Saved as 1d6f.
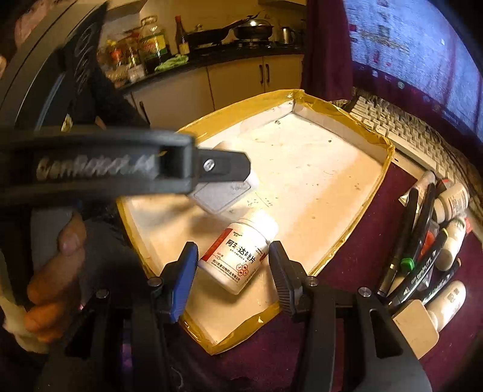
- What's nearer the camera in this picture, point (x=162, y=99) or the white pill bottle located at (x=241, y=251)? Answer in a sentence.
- The white pill bottle located at (x=241, y=251) is the nearer one.
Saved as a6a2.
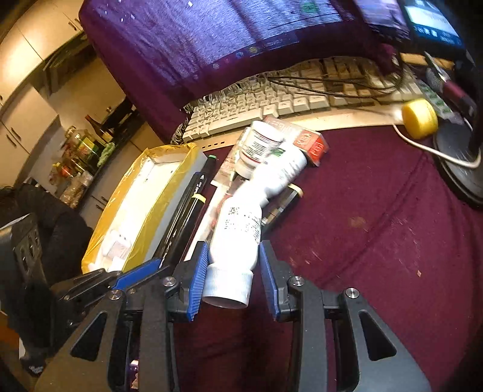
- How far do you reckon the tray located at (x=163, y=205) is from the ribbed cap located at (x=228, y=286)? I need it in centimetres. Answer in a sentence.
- It comes to 17.7cm.
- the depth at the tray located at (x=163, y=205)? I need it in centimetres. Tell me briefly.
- Depth: 23.8cm.
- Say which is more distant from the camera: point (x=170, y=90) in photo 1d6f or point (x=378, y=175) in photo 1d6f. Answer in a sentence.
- Point (x=170, y=90) in photo 1d6f is farther.
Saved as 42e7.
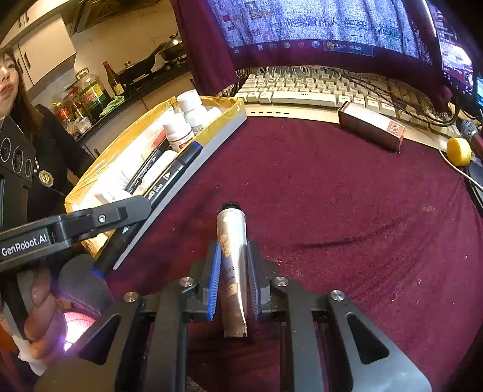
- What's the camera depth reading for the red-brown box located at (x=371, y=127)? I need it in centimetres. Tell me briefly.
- 16.7cm or so.
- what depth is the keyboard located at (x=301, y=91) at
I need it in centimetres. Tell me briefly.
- Estimated at 25.2cm.
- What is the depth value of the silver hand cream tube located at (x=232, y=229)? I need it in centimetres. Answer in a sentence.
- It's about 13.1cm away.
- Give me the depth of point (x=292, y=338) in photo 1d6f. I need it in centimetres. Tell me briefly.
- Maybe 9.7cm.
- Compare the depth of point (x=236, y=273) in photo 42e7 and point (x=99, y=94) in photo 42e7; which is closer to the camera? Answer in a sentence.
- That would be point (x=236, y=273) in photo 42e7.
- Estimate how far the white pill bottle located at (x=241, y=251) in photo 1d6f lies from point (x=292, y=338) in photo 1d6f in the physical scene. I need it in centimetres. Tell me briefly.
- Looks like 7.7cm.
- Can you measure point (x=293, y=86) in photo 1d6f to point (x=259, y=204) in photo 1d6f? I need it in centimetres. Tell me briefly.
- Approximately 120.3cm.
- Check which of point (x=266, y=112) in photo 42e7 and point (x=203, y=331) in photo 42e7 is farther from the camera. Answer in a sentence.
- That would be point (x=266, y=112) in photo 42e7.
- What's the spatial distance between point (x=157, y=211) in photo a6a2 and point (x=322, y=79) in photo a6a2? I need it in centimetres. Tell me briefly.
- Just about 30.0cm.
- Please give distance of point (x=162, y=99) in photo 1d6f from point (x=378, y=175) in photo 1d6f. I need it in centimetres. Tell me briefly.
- Close to 81.9cm.
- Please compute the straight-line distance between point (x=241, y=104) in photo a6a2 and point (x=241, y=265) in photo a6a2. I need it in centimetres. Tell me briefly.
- About 27.3cm apart.
